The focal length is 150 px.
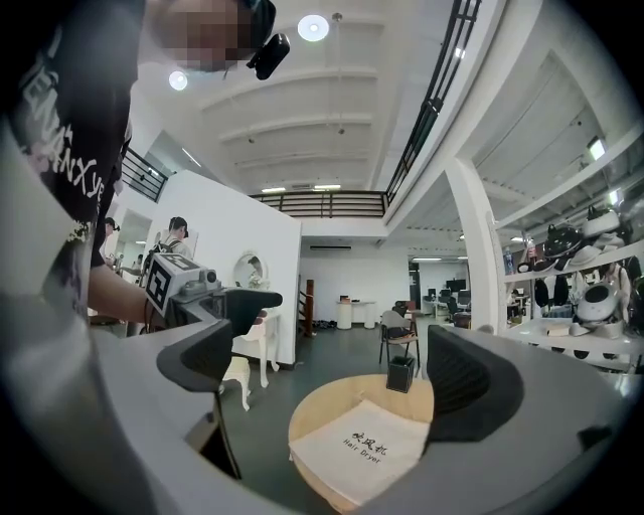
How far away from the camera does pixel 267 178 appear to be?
646.3cm

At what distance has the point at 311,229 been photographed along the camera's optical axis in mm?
3550

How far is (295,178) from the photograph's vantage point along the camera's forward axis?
6523 millimetres

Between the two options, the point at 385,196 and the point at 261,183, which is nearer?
the point at 385,196

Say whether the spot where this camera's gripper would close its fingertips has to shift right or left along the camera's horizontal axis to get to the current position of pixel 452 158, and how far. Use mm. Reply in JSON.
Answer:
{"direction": "right", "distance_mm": 1301}

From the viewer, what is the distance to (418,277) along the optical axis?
581.6 cm

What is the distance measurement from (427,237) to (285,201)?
12.686ft

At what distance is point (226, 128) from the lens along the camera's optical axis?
151.97 inches

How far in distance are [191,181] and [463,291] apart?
26.521 ft

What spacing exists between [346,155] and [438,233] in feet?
13.565

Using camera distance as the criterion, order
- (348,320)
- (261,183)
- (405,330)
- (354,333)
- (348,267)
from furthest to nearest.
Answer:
1. (261,183)
2. (348,267)
3. (348,320)
4. (354,333)
5. (405,330)

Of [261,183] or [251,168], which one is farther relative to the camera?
[261,183]

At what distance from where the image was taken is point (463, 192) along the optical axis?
3.551 ft

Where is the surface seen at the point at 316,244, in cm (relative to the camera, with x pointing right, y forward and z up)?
(-25.5, 456.1, 18.0)

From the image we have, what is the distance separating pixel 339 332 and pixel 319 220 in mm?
2806

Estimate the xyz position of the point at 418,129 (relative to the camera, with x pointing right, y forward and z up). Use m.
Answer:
(1.549, 1.905, 2.027)

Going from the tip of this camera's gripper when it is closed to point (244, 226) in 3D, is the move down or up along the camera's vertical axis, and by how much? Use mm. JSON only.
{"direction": "up", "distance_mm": 413}

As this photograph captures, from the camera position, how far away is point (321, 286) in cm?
434.8

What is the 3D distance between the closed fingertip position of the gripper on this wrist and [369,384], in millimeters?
673

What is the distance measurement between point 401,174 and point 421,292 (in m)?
4.749

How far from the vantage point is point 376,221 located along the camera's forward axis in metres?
3.515

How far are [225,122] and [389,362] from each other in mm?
6684

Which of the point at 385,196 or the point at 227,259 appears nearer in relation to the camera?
the point at 227,259

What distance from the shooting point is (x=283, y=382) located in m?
1.383

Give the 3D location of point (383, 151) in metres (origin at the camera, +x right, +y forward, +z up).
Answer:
(1.663, 3.720, 2.814)

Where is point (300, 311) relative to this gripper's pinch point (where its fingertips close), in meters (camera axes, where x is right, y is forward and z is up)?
(-0.573, 3.334, -1.376)

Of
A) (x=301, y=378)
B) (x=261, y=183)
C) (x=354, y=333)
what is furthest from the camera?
(x=261, y=183)
